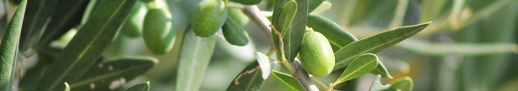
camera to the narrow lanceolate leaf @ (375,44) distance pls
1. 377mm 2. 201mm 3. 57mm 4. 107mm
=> 2
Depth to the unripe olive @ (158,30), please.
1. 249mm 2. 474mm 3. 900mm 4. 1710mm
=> 1
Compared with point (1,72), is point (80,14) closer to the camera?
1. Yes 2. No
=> 2
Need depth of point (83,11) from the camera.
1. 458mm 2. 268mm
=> 2
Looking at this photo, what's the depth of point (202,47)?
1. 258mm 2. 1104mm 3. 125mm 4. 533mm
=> 1
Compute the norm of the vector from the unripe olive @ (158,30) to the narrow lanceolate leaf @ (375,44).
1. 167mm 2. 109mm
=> 2
